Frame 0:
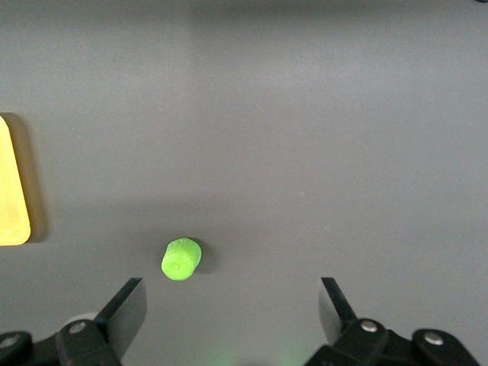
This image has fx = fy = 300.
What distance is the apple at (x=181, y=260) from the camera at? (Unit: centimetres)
The apple at (x=181, y=260) sits about 54.7 cm away.
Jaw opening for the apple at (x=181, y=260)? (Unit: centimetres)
Somewhere near 6.6 cm.
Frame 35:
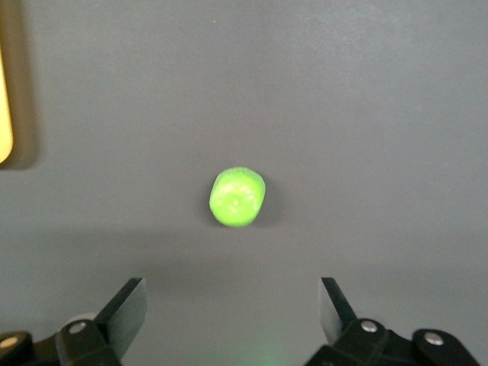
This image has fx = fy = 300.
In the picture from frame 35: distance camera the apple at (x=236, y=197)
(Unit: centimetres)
Somewhere near 35.0 cm.
